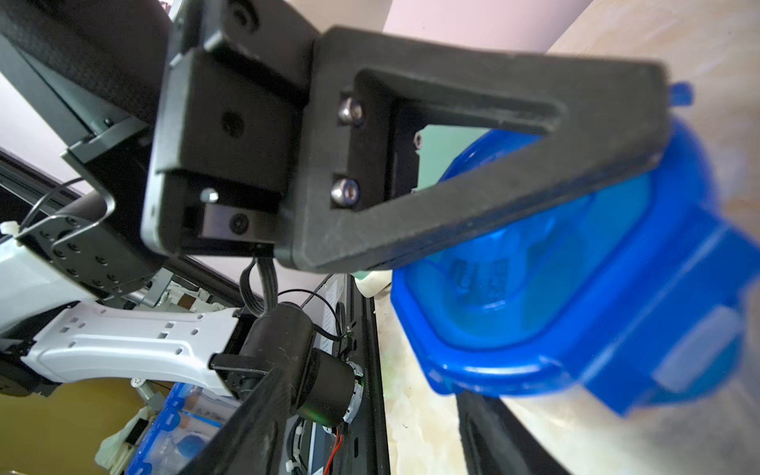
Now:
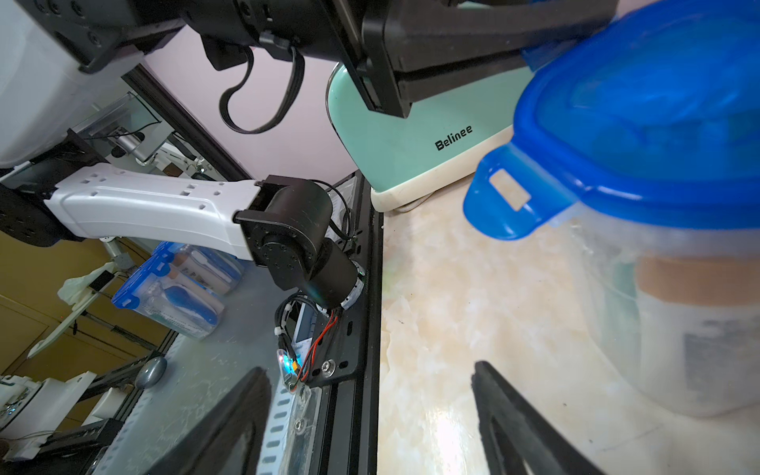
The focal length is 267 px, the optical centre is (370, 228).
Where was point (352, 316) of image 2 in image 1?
[357, 431]
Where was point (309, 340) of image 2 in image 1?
[321, 469]
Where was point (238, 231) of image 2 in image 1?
[215, 377]
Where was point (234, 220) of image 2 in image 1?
[209, 367]
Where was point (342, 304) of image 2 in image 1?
[345, 418]
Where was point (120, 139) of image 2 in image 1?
[130, 294]
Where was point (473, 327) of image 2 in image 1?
hidden
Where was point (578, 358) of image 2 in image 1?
[582, 440]
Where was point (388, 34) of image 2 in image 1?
moved
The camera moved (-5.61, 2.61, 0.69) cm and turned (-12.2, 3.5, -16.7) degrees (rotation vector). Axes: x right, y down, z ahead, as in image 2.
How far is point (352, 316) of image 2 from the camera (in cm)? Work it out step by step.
In image 1: (357, 431)
Lens distortion: small, but non-square pixels can throw off triangulation
Depth ≈ 29.2 cm
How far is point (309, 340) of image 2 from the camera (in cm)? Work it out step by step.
In image 1: (321, 469)
Lens distortion: small, but non-square pixels can throw off triangulation
Depth ≈ 32.0 cm
